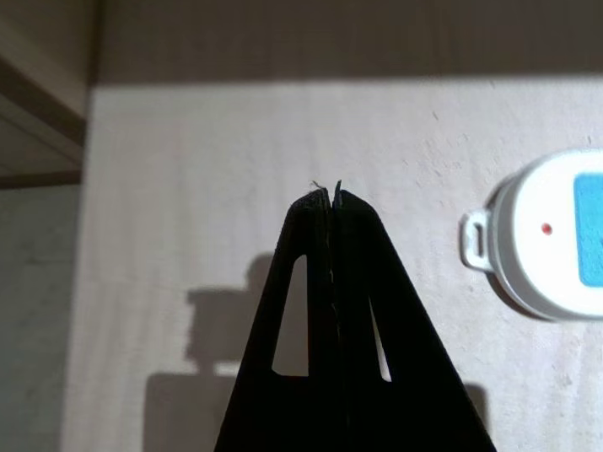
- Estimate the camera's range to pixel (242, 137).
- 21.4 centimetres
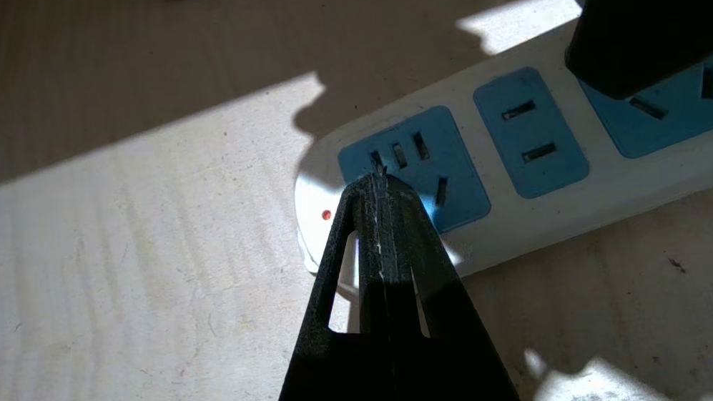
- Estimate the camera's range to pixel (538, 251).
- 15.2 centimetres
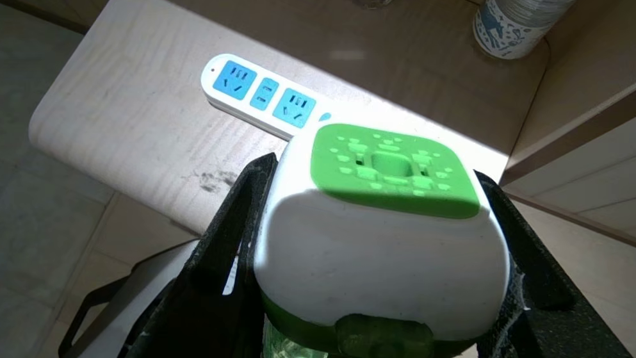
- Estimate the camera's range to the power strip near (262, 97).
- 41.0 centimetres
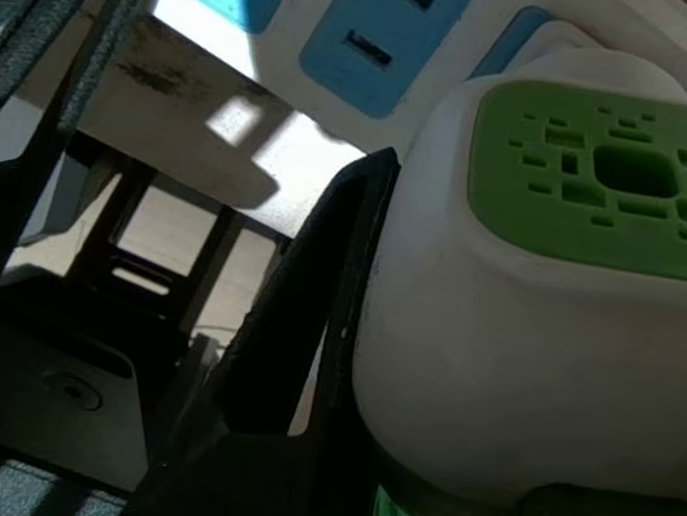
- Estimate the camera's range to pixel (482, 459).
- 7.4 centimetres
